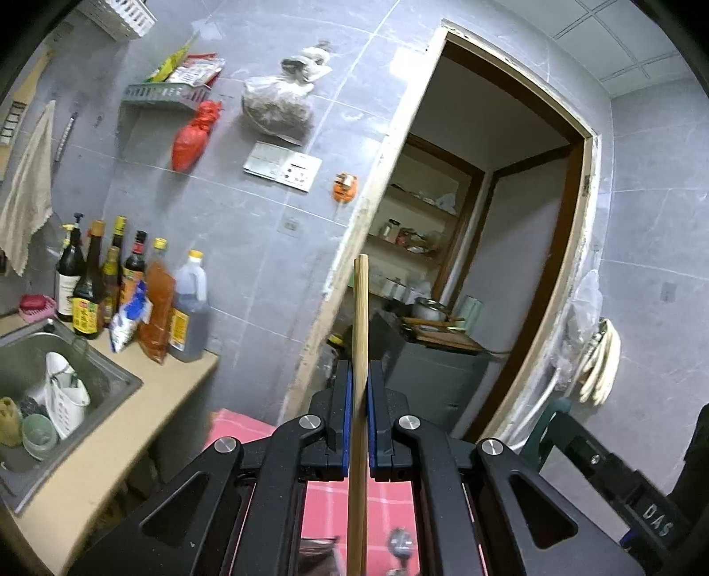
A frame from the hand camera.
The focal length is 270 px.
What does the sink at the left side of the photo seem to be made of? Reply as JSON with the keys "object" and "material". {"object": "sink", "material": "metal"}
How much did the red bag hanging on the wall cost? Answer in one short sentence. I can't tell its price from the photo.
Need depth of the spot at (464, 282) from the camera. 1.75m.
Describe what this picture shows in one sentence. A black gripper holds a thin wooden stick upright in a grey-tiled kitchen with a sink, a row of bottles on a counter, and an open doorway showing shelves beyond.
